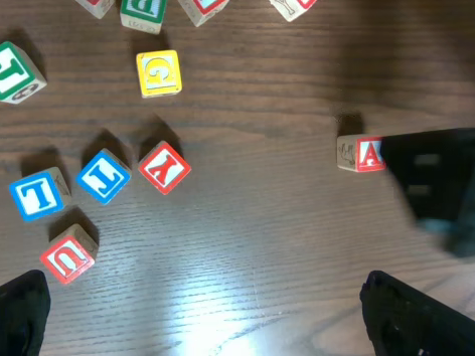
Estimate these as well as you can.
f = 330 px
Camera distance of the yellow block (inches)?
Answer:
Around 9.4 inches.
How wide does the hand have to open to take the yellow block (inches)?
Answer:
Around 1.2 inches.
